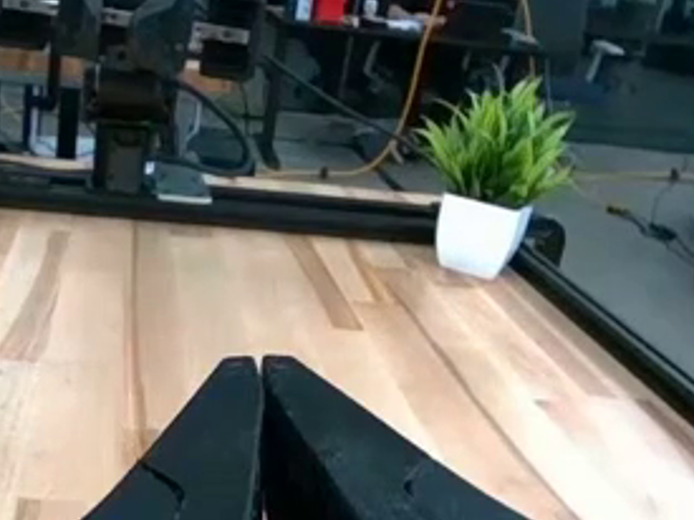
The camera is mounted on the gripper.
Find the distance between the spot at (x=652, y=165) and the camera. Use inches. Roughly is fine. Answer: I'd say 208 in.
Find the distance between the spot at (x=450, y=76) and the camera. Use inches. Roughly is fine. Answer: I'd say 186 in.
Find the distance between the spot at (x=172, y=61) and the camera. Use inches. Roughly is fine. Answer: I'd say 21 in.
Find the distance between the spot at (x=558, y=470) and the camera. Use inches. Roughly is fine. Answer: I'd say 20 in.
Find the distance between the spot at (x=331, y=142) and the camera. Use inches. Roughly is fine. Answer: I'd say 186 in.
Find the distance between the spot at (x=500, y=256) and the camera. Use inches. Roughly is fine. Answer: I'd say 29 in.
